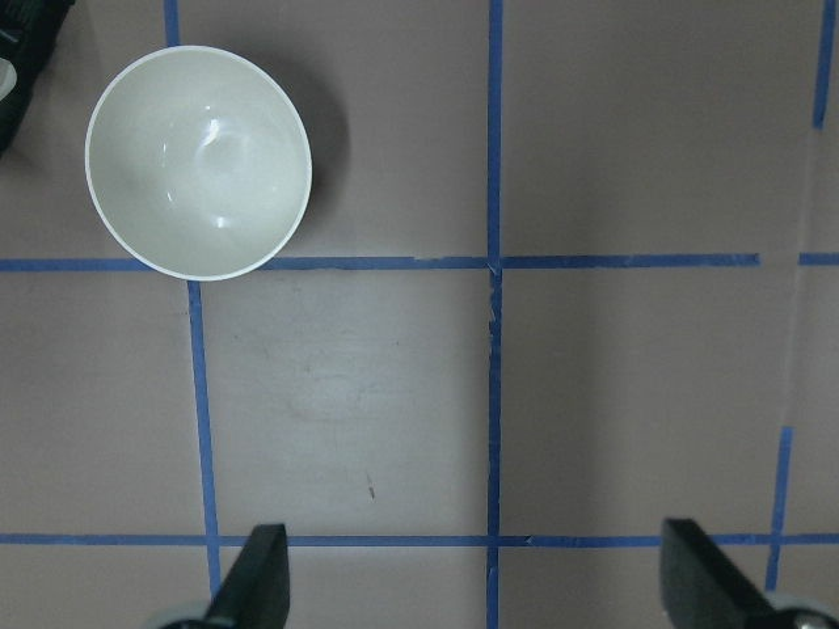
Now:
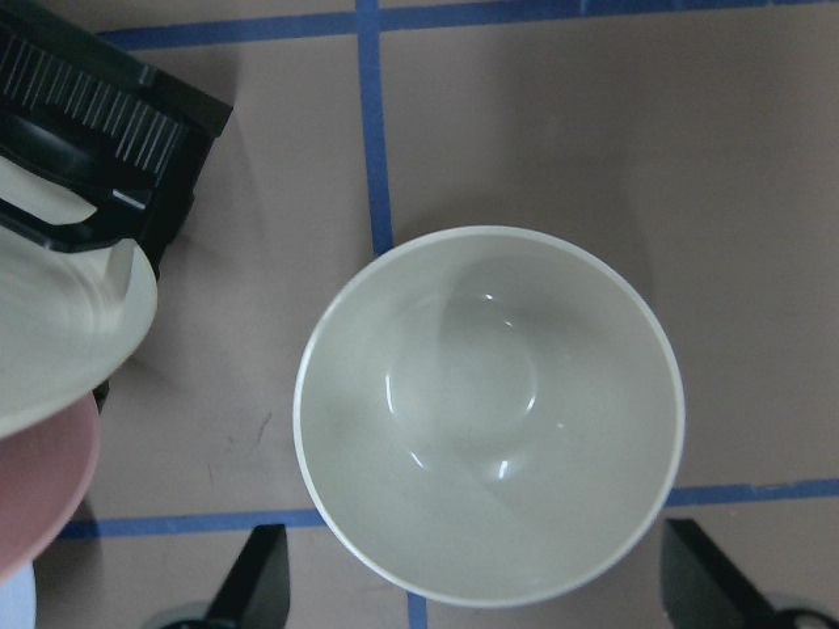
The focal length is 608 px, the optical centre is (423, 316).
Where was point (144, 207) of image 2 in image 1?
[17, 41]
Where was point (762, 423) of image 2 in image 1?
[418, 215]
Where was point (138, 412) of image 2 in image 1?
[17, 186]
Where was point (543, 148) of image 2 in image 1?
[275, 24]
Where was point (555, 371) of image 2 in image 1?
[285, 173]
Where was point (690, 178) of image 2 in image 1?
[367, 48]
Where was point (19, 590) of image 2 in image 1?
out of view
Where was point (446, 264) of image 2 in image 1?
[192, 80]
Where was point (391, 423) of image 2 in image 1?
[176, 198]
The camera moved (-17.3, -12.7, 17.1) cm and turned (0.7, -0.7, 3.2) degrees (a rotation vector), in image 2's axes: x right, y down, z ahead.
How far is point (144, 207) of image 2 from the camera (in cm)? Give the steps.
Match in image 1: (17, 41)
Lens distortion: small
Without the rotation = (17, 41) rotated by (-0.7, 0.7, -3.2) degrees = (15, 75)
Parallax in y = 75 - 207 = -132 px
Pixels from centre = 75 - 316 = -241 px
Depth = (focal length × move down - pixels from centre × move ahead) / parallax = (608 × (-12.7) - (-241) × 17.1) / (-132) = (-7721.6 - (-4121.1)) / (-132) = -3600.5 / (-132) = 27.3 cm
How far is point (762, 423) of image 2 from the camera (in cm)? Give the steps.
Match in image 1: (418, 215)
Lens distortion: small
Without the rotation = (418, 215) rotated by (-0.7, 0.7, -3.2) degrees = (420, 223)
Parallax in x = 420 - 762 = -342 px
Pixels from centre = 420 - 423 = -3 px
Depth = (focal length × move right - pixels from centre × move ahead) / parallax = (608 × (-17.3) - (-3) × 17.1) / (-342) = (-10518.4 - (-51.3)) / (-342) = -10467.1 / (-342) = 30.6 cm
